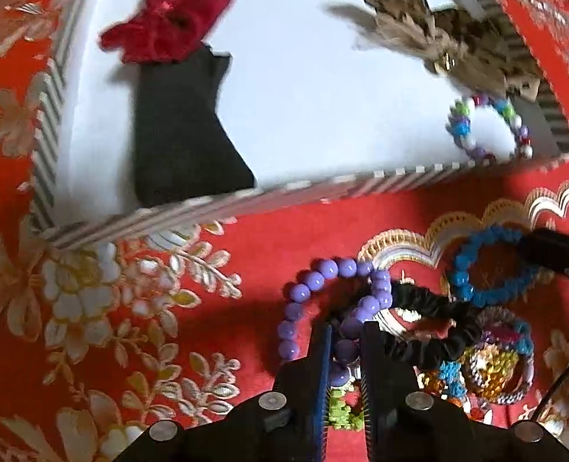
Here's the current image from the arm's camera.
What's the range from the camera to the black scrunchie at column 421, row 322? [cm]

17.2

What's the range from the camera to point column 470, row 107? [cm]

21.2

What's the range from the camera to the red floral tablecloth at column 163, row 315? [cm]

15.7

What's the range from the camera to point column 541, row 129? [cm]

20.8

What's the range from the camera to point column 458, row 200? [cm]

19.6

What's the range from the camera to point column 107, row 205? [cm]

16.6

